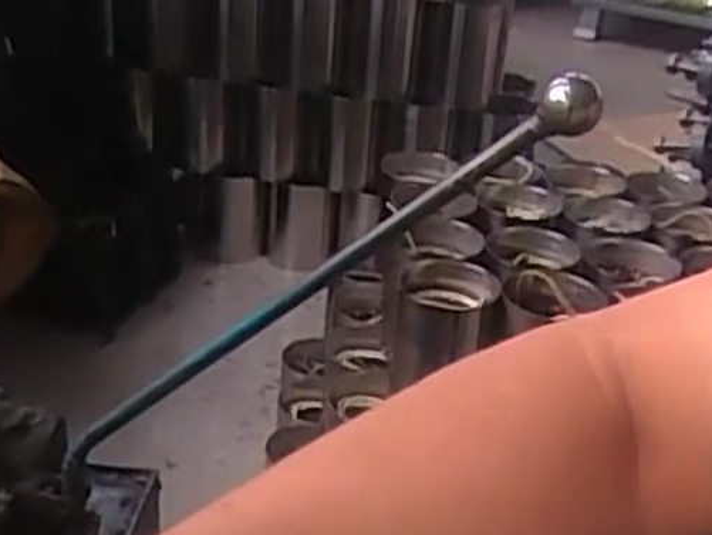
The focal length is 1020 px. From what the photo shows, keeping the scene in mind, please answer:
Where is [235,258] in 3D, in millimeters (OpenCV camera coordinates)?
(-221, -17, 1857)

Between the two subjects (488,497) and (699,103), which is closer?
(488,497)

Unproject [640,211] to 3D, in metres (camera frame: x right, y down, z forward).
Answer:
(0.310, -0.061, 1.109)

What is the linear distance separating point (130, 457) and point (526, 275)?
2.014 ft

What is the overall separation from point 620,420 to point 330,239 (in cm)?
147.3

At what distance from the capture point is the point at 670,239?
41.58 inches

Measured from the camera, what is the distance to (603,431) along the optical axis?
36.7 cm

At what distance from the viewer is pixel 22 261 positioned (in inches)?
51.94

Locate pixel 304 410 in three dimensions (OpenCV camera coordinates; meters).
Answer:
(-0.063, 0.175, 1.247)

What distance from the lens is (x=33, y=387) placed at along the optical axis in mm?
1550

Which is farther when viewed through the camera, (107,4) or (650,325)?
(107,4)

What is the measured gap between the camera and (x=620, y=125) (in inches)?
94.67

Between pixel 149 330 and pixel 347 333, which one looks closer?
pixel 347 333

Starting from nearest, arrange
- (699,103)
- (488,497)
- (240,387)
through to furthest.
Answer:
(488,497)
(240,387)
(699,103)

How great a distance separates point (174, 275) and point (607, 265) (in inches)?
36.12

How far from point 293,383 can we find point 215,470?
0.170 m

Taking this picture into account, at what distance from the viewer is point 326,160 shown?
173.8cm

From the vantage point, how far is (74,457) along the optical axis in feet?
2.247

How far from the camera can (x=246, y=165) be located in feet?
5.789

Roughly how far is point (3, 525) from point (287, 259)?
4.020ft

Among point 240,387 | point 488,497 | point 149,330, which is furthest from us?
point 149,330

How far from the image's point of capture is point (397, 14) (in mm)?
1634

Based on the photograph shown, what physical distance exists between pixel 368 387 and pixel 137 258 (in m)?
0.773
